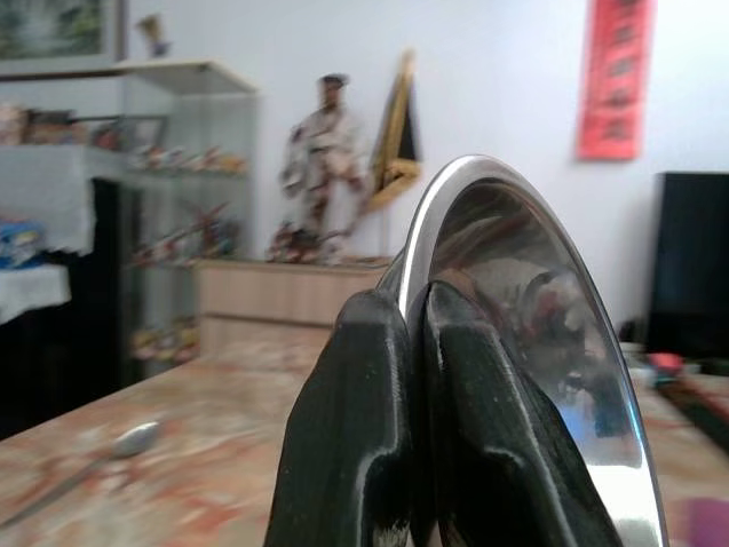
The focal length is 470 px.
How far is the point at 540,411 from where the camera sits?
2.57 inches

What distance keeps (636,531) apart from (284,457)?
17.7cm

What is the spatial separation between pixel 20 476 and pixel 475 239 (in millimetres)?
515

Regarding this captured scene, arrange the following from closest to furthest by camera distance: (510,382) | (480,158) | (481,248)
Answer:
(510,382) → (480,158) → (481,248)

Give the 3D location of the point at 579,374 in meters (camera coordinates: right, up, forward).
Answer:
(0.096, -0.045, 0.203)

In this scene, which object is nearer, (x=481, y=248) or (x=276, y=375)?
(x=481, y=248)

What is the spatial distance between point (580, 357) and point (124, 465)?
0.47 m

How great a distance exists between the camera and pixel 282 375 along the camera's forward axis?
0.83 metres

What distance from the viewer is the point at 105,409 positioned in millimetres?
633

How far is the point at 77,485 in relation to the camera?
44.0cm

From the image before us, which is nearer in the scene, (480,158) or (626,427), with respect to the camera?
(480,158)

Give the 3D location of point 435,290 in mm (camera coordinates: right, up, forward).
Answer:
(14, -3, 93)

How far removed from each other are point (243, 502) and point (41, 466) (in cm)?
22.3

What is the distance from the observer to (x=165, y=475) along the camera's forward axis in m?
0.46

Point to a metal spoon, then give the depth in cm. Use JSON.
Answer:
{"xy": [96, 460], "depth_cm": 48.8}

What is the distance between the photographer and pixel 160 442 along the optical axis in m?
0.54

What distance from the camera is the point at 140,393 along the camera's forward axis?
2.372 ft

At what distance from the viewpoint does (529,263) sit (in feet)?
0.64
